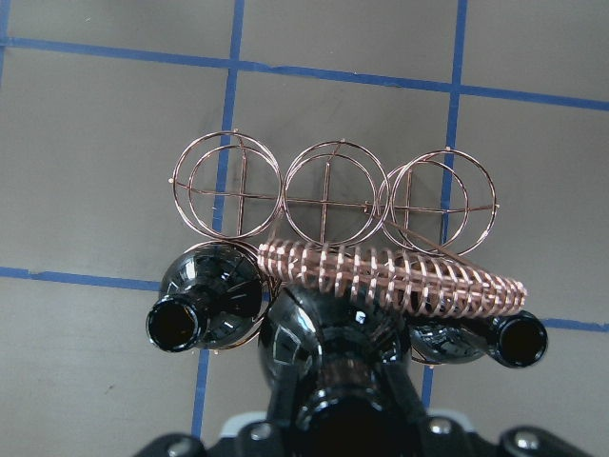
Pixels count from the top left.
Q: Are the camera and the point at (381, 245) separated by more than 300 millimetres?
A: yes
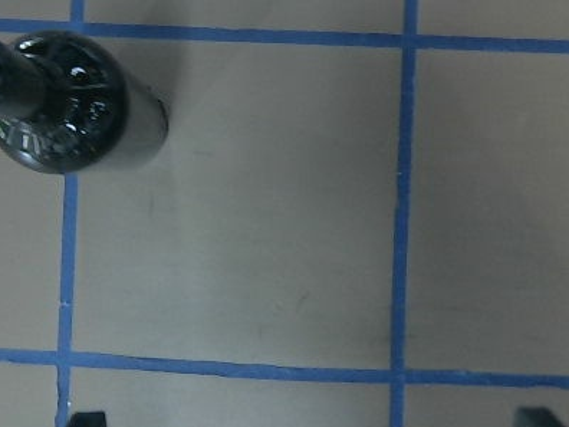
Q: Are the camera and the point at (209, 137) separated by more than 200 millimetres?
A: yes
